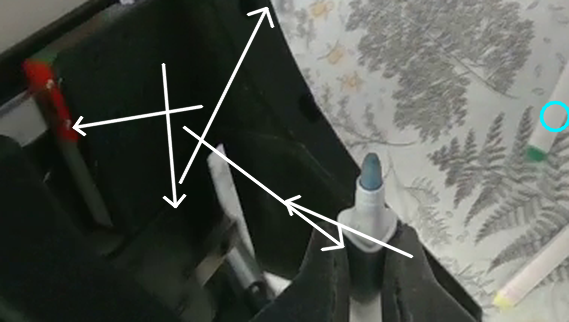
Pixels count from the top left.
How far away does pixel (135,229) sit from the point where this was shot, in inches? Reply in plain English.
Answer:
Somewhere near 6.7 inches.
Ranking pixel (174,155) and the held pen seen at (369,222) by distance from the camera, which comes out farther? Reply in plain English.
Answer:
Pixel (174,155) is further.
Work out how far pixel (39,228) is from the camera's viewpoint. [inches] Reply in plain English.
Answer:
4.9 inches or so.
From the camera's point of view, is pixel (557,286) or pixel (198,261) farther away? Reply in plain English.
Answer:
Farther: pixel (557,286)
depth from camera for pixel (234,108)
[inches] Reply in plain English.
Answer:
Its depth is about 7.0 inches.
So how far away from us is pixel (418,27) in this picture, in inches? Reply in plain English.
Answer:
The camera is 16.7 inches from pixel (418,27).
